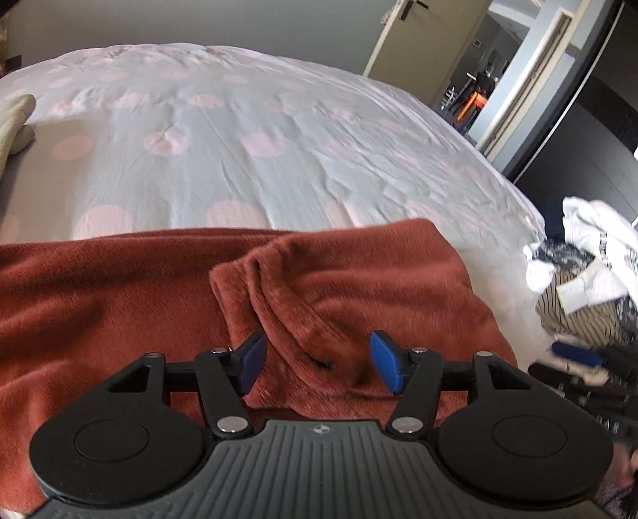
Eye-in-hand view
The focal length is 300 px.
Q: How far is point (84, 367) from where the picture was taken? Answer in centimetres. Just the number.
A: 14.9
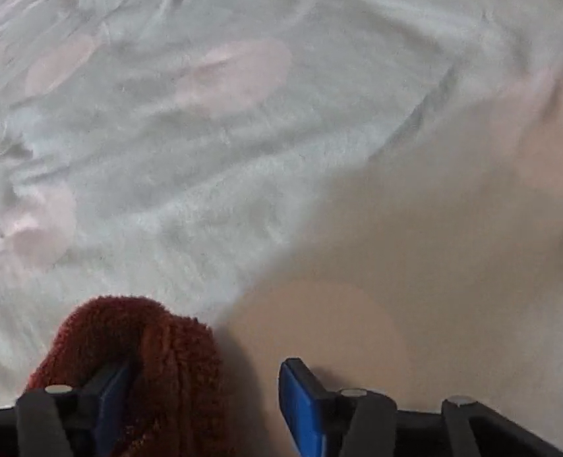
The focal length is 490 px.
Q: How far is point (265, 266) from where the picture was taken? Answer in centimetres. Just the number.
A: 20.4
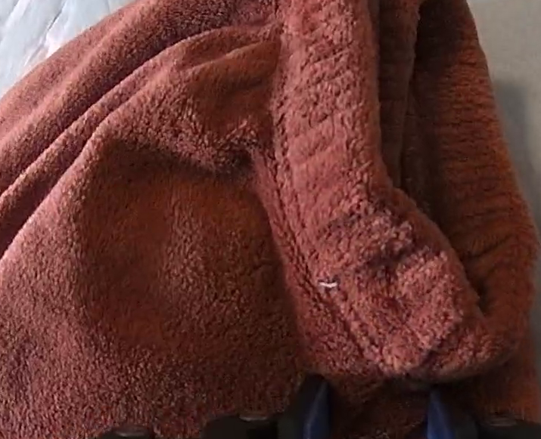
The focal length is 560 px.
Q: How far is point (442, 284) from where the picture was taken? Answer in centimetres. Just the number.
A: 11.3
